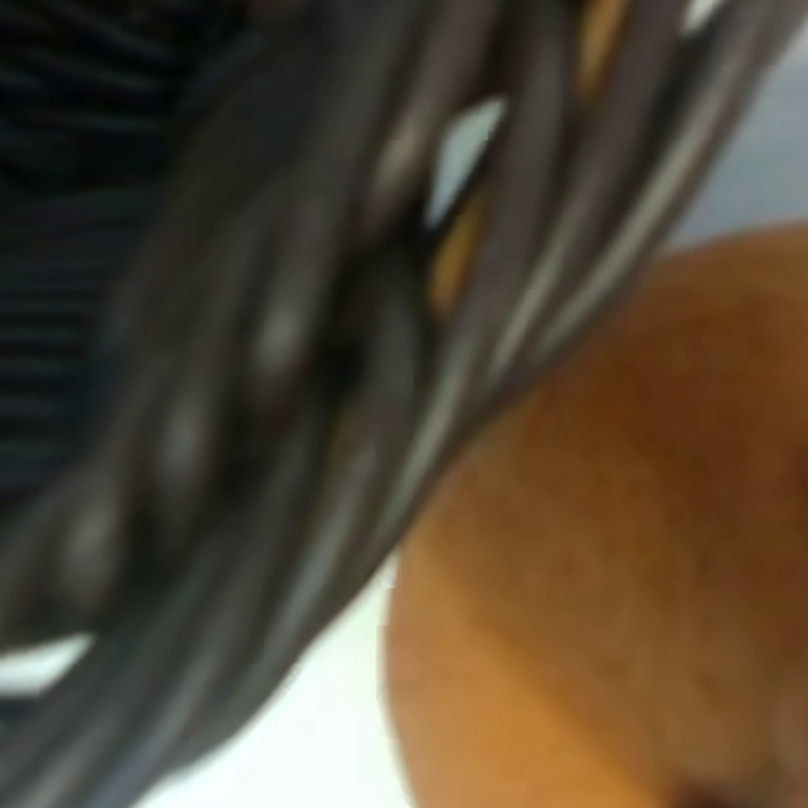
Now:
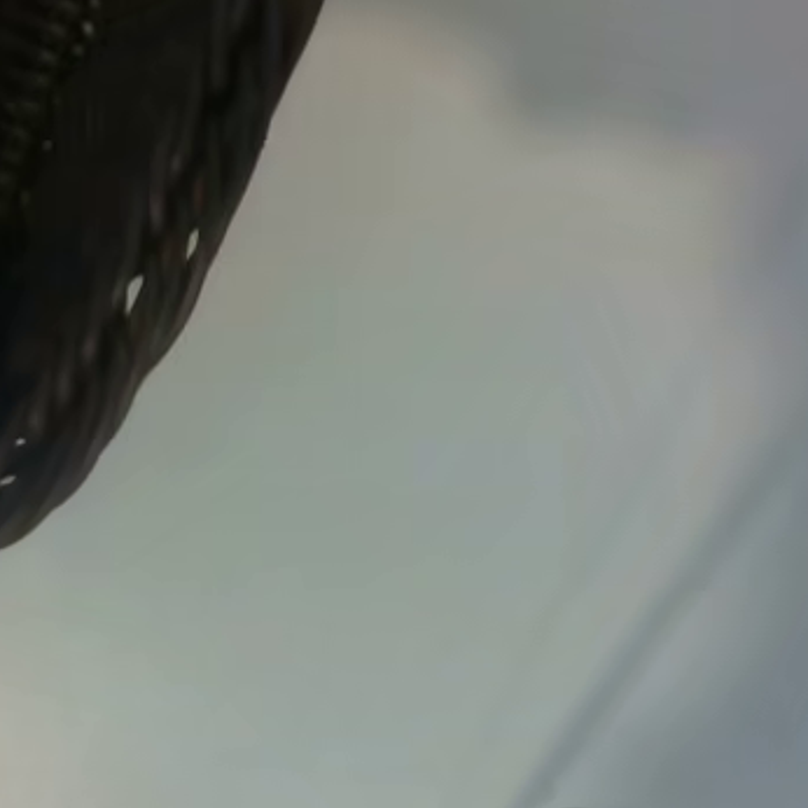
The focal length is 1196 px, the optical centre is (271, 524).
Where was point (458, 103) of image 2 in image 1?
out of view
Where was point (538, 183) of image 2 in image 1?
out of view
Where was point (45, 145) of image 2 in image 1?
out of view
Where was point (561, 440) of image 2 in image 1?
out of view
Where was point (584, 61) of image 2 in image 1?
out of view
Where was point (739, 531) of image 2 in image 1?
out of view
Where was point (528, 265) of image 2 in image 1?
out of view
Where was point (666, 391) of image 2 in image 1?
out of view
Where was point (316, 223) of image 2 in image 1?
out of view
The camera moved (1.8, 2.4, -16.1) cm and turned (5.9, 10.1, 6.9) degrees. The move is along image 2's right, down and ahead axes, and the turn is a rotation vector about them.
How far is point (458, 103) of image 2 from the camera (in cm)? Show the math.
Match in image 1: out of view, so can't triangulate
Depth ~ 30.1 cm
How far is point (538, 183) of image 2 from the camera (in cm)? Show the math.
Match in image 1: out of view, so can't triangulate
Depth ~ 30.5 cm
